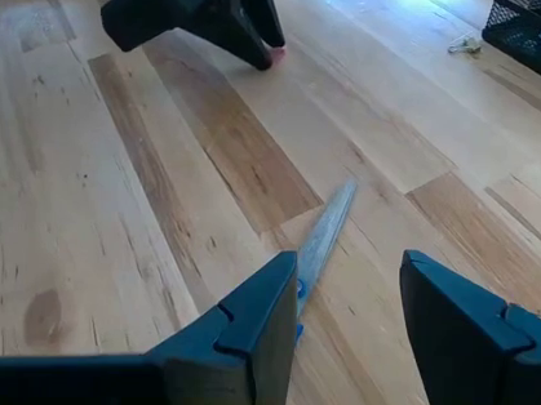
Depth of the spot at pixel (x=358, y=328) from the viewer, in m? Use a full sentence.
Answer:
From the lens, the spot at pixel (x=358, y=328) is about 0.194 meters away.
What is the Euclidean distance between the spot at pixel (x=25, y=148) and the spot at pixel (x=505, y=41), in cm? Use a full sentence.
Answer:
Measured in 3D, the distance from the spot at pixel (x=25, y=148) to the spot at pixel (x=505, y=41) is 36.9 centimeters.
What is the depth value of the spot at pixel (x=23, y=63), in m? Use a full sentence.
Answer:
From the lens, the spot at pixel (x=23, y=63) is about 0.363 meters away.
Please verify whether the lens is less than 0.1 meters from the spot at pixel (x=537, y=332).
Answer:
yes
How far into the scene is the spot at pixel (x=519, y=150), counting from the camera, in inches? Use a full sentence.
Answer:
From the viewpoint of this photo, the spot at pixel (x=519, y=150) is 10.2 inches away.
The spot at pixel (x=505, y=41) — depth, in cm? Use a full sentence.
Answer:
The camera is separated from the spot at pixel (x=505, y=41) by 32.7 centimeters.
